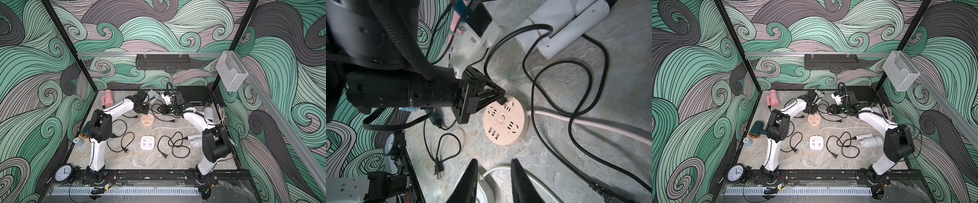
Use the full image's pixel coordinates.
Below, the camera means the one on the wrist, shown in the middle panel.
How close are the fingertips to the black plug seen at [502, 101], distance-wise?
174 millimetres
